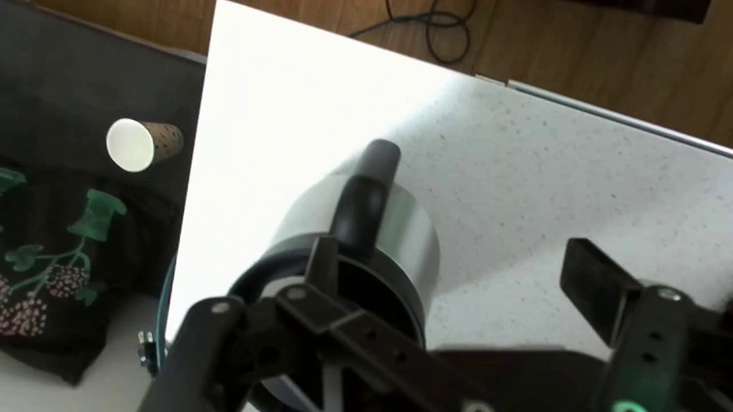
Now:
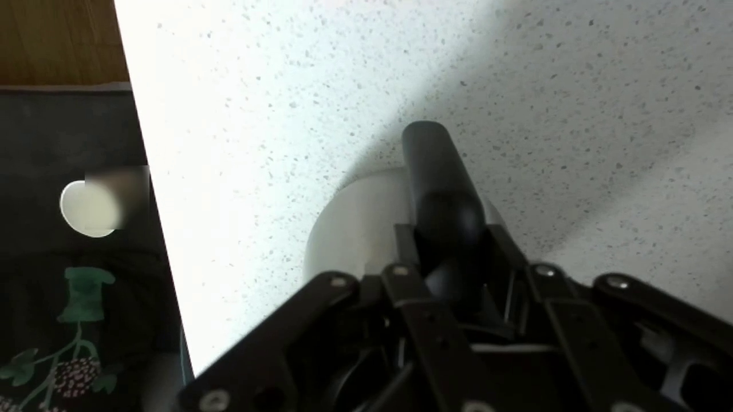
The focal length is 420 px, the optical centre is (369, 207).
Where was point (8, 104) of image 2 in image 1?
[96, 40]
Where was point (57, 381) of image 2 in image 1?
[49, 278]
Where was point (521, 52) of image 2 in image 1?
[490, 128]
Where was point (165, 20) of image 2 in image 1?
[247, 26]
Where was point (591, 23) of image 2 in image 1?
[544, 123]
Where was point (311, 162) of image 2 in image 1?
[318, 155]
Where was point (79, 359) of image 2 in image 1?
[73, 267]
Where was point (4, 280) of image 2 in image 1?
[35, 181]
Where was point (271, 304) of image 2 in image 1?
[250, 258]
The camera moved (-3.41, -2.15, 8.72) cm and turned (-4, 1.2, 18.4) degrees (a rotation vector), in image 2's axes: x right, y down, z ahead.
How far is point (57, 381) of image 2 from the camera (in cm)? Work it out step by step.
In image 1: (49, 278)
Lens distortion: small
Corrected for the turn = (49, 278) rotated by (4, -1.2, -18.4) degrees = (75, 348)
Disparity in y = 348 - 381 = -33 px
Pixels from centre = 348 - 207 = 141 px
Depth = (focal length * move down - pixels from centre * move ahead) / disparity = (420 * (-2.15) - 141 * 8.72) / (-33) = (-903 - 1229.52) / (-33) = -2132.52 / (-33) = 64.6 cm
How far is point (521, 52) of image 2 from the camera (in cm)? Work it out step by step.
In image 1: (490, 128)
Lens distortion: small
Corrected for the turn = (490, 128) rotated by (4, -1.2, -18.4) degrees = (447, 65)
Disparity in x = 447 - 521 = -74 px
Pixels from centre = 447 - 369 = 78 px
Depth = (focal length * move right - pixels from centre * move ahead) / disparity = (420 * (-3.41) - 78 * 8.72) / (-74) = (-1432.2 - 680.16) / (-74) = -2112.36 / (-74) = 28.5 cm
